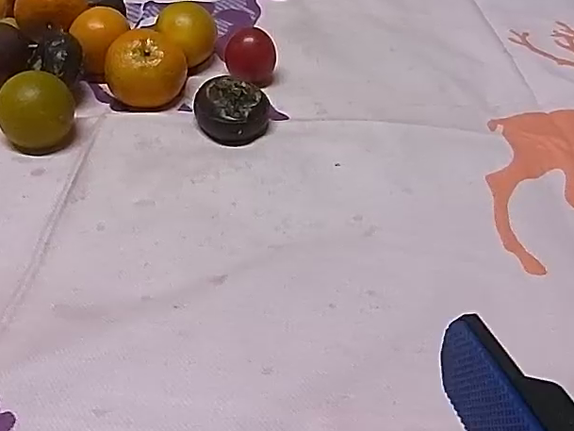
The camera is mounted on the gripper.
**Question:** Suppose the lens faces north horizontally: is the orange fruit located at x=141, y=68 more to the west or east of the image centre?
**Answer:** West

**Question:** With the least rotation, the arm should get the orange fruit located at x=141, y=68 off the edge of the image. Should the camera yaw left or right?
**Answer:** Right

